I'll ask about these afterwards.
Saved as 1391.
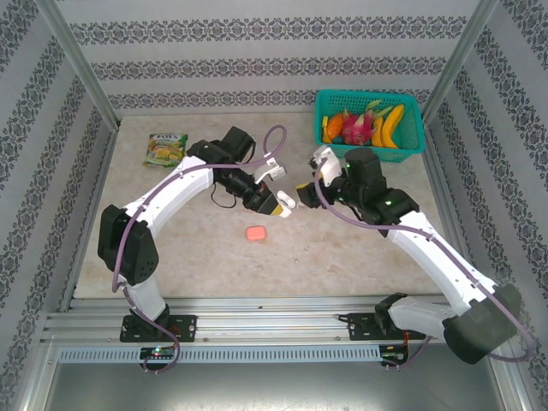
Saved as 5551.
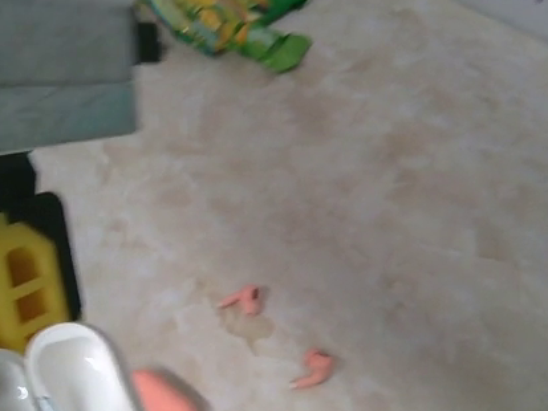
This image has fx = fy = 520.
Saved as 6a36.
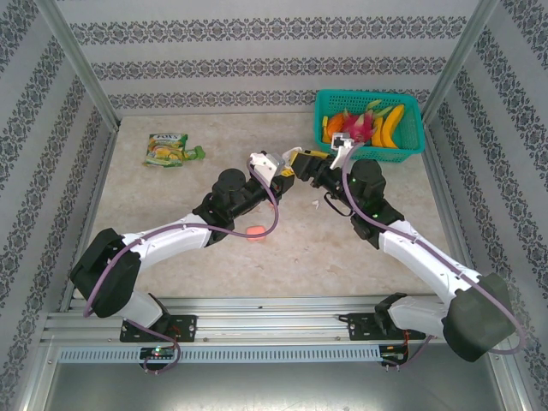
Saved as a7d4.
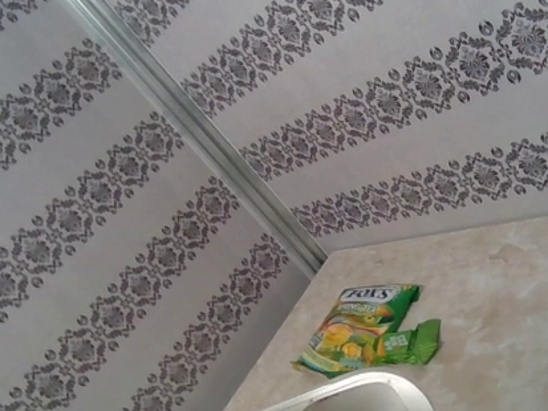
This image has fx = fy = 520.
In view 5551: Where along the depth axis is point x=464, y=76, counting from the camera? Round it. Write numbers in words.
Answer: fifty-two centimetres
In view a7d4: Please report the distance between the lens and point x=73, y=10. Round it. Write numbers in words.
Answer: eighty centimetres
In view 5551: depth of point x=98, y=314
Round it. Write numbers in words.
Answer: forty centimetres
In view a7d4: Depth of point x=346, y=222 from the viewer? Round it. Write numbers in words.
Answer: eighty-four centimetres
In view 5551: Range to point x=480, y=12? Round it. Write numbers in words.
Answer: fifty-eight centimetres
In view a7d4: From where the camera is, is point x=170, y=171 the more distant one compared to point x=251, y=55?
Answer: yes
